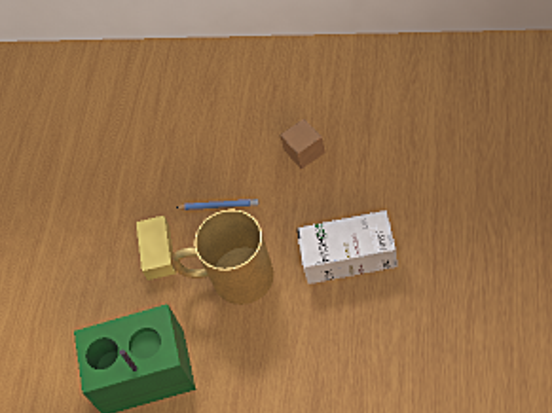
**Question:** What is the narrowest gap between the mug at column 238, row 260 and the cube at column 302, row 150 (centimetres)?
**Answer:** 12 cm

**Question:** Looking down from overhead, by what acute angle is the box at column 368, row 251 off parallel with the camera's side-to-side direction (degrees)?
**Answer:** 8 deg

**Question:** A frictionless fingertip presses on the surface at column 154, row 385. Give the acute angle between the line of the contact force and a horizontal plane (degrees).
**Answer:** 0 deg

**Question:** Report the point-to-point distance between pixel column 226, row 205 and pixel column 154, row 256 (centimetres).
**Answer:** 11 cm

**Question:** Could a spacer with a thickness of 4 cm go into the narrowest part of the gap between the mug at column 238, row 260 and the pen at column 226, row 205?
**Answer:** yes

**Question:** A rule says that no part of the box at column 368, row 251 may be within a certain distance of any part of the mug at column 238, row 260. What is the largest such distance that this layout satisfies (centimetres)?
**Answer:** 3 cm

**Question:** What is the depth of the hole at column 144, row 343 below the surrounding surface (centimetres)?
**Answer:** 1 cm

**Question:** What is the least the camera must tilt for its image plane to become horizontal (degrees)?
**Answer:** 32 deg

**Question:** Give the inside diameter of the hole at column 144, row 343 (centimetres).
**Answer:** 3 cm

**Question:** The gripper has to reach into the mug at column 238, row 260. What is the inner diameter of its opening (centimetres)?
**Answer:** 7 cm

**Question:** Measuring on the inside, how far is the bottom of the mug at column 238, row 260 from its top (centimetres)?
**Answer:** 8 cm

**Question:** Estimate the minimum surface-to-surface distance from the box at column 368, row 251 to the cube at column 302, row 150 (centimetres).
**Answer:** 10 cm

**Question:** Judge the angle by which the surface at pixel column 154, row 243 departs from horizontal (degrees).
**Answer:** 0 deg

